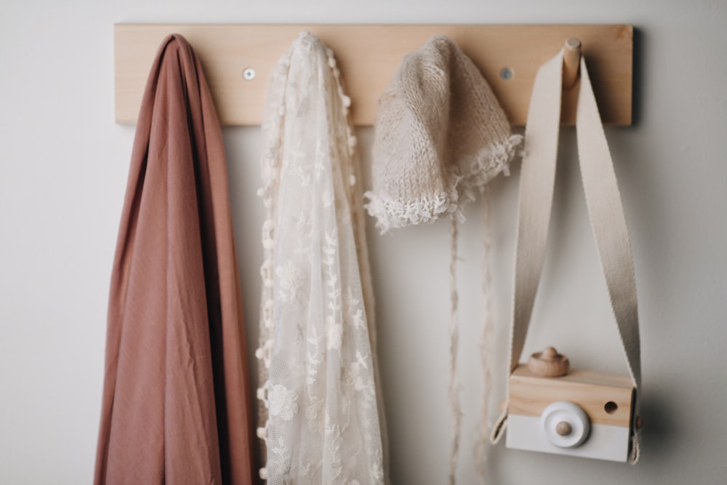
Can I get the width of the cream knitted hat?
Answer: That'd be about 14.1 cm.
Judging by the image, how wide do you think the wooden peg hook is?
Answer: Something like 1.3 cm.
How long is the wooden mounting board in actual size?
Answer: It's 42.7 cm long.
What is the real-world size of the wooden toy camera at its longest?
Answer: close to 9.9 cm
